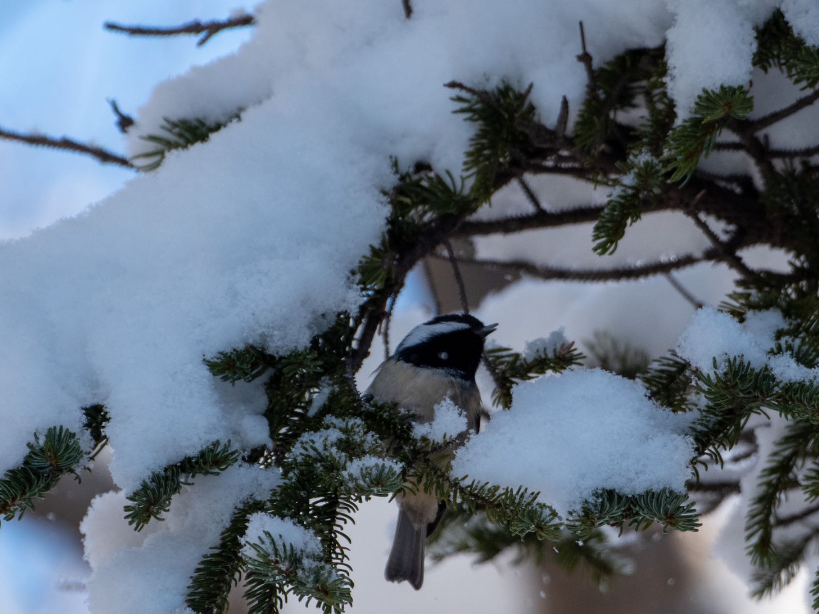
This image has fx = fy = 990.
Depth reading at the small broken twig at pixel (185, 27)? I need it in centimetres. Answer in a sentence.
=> I'd estimate 36.5 cm.
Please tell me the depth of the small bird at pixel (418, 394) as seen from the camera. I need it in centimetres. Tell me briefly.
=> About 37.0 cm from the camera.
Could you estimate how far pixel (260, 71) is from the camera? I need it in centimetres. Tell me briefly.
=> Around 35.9 cm.
